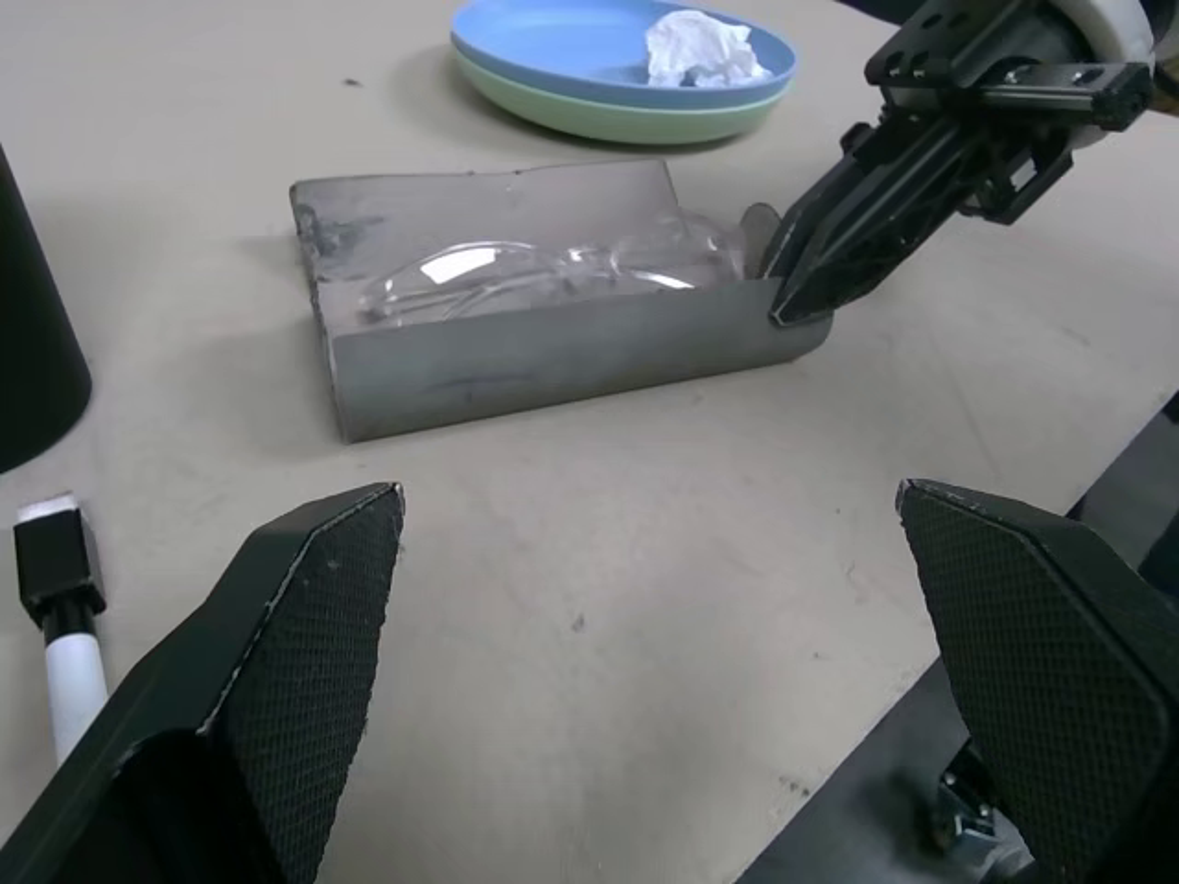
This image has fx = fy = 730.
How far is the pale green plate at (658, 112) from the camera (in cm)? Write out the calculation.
Actual size ~ 14.2 cm
Edges: (479, 90), (756, 125)
Apparent size = sqrt((756 - 479)**2 + (125 - 90)**2) = 279 px
Depth = focal length * actual size / apparent size = 730 * 14.2 / 279 = 37.2 cm
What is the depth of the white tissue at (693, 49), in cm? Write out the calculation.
Actual size ~ 5.7 cm
Edges: (647, 49), (752, 49)
Apparent size = 752 - 647 = 105 px
Depth = focal length * actual size / apparent size = 730 * 5.7 / 105 = 39.6 cm
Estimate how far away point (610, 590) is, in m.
0.17
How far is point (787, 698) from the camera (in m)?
0.16
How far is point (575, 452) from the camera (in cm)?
20.4
